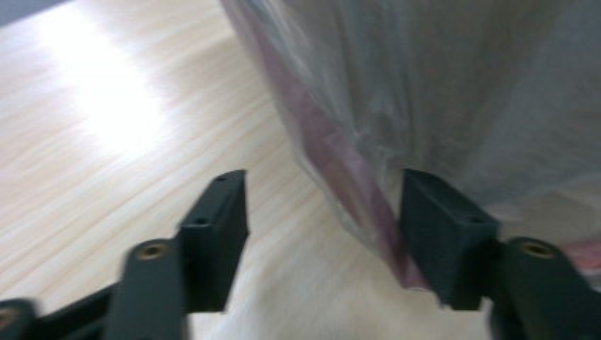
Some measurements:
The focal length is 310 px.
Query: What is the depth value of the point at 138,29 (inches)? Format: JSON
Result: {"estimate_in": 9.4}
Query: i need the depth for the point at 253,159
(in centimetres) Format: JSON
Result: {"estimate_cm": 16.4}
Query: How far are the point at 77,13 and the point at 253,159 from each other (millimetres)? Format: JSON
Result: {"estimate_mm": 225}
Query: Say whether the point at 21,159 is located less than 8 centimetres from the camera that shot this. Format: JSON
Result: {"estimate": false}
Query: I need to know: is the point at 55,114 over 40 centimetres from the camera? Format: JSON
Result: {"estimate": false}
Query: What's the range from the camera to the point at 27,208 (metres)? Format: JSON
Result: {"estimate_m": 0.154}
